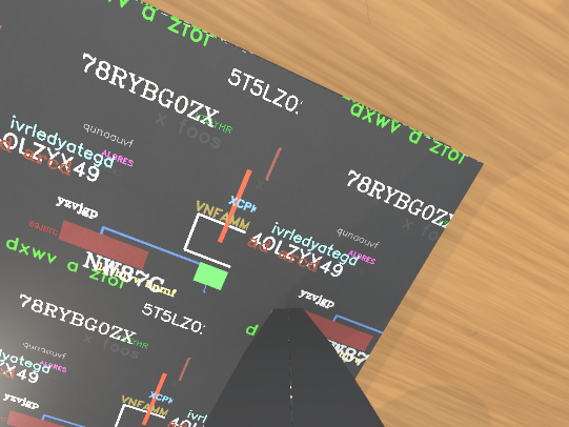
Input: Give the depth of the spot at pixel x=489, y=207 relative to the camera. Give it in millimetres. Reply in plain English.
Output: It's 114mm away.
Input: Give the depth of the spot at pixel x=433, y=380 relative to the camera. Give it in millimetres. Reply in plain English.
Output: It's 132mm away.
Input: Give the depth of the spot at pixel x=468, y=86 relative to the camera. Give it in millimetres. Reply in plain English.
Output: It's 104mm away.
Input: Give the depth of the book located at x=156, y=222 relative to the camera. Give it in millimetres. Reply in plain English.
Output: It's 92mm away.
Input: Give the depth of the spot at pixel x=557, y=150 relative to the camera. Give it in millimetres. Reply in plain English.
Output: It's 109mm away.
Input: Give the depth of the spot at pixel x=439, y=332 relative to the camera. Give it in millimetres. Reply in plain English.
Output: It's 126mm away.
